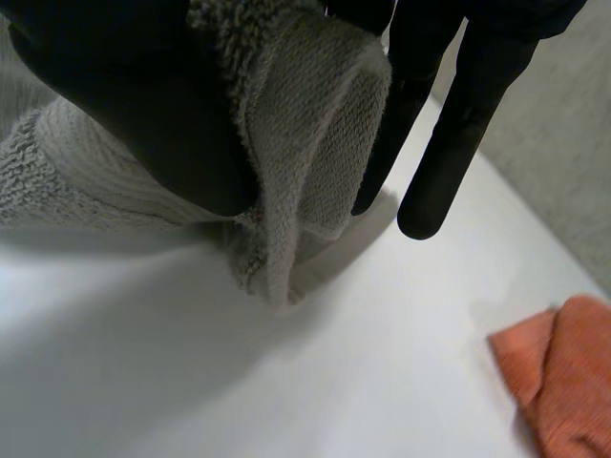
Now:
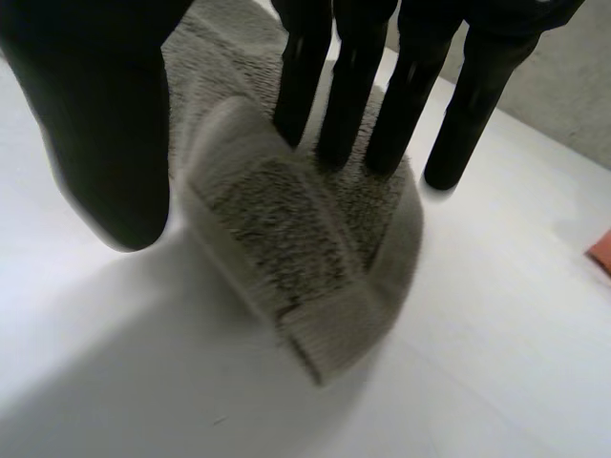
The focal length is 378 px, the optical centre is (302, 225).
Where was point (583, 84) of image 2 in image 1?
[573, 170]
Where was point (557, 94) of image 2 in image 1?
[547, 171]
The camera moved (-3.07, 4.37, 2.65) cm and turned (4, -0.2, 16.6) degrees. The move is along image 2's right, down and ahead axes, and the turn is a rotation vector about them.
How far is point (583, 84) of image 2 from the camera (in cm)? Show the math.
In image 1: (573, 170)
Lens distortion: small
Without the rotation = (573, 170) rotated by (-4, 0.2, -16.6) degrees = (548, 122)
Parallax in y = 122 - 84 = 38 px
Pixels from centre = 122 - 225 = -103 px
Depth = (focal length * move down - pixels from centre * move ahead) / parallax = (378 * 4.37 - (-103) * 2.65) / 38 = (1651.86 - (-272.95)) / 38 = 1924.81 / 38 = 50.7 cm
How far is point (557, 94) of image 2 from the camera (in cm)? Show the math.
In image 1: (547, 171)
Lens distortion: small
Without the rotation = (547, 171) rotated by (-4, 0.2, -16.6) degrees = (524, 130)
Parallax in y = 130 - 94 = 36 px
Pixels from centre = 130 - 225 = -95 px
Depth = (focal length * move down - pixels from centre * move ahead) / parallax = (378 * 4.37 - (-95) * 2.65) / 36 = (1651.86 - (-251.75)) / 36 = 1903.61 / 36 = 52.9 cm
